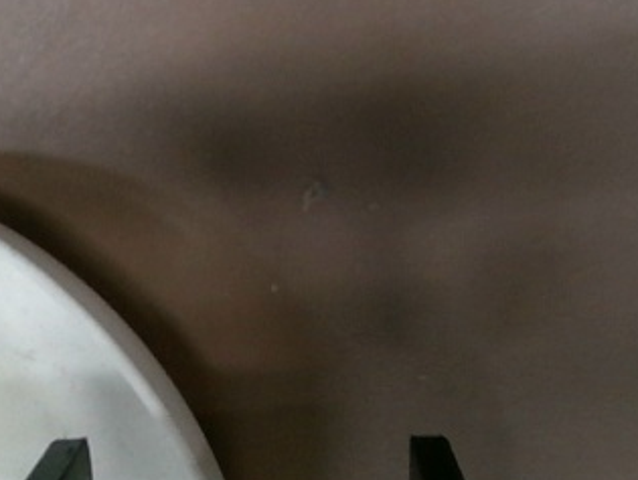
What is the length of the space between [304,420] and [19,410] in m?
0.083

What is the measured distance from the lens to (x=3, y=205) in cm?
20.0

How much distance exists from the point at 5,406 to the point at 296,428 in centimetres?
8.6

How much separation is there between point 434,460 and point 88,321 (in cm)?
8.3

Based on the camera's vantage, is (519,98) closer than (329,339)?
Yes

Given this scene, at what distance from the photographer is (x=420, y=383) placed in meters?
0.172

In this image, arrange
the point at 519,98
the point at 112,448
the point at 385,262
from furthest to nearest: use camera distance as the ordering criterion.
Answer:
the point at 112,448 → the point at 385,262 → the point at 519,98

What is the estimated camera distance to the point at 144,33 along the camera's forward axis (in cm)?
17.0

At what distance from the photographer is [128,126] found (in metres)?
0.179

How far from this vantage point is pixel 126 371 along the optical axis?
0.178 meters

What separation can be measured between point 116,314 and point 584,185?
11.2 centimetres

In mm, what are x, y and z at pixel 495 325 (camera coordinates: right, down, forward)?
(36, 17, 162)

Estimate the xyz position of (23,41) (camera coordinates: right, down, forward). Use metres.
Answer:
(-0.071, -0.047, 0.182)

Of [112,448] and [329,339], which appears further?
[112,448]

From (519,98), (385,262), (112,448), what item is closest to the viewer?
(519,98)

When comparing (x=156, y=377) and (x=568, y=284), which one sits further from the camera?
(x=156, y=377)

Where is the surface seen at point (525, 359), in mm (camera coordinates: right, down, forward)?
(42, 24, 162)

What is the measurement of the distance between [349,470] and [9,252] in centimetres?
9.4

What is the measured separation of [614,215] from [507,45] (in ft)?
0.123

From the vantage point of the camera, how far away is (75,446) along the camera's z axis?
152 mm

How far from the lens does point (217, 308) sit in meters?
0.186

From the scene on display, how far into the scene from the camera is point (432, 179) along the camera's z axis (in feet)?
0.515

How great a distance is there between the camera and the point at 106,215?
189mm
